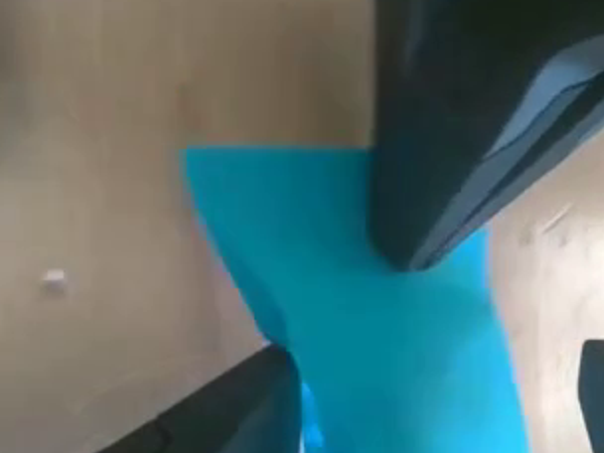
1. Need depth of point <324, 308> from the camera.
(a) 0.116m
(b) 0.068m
a
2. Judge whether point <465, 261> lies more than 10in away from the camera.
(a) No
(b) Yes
a
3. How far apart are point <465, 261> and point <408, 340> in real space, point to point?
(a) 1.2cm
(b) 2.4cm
b
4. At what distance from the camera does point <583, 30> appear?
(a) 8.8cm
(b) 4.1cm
a
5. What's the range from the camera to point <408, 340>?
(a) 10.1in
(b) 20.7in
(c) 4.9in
c
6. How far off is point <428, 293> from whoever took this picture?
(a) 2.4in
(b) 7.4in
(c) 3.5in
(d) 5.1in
d
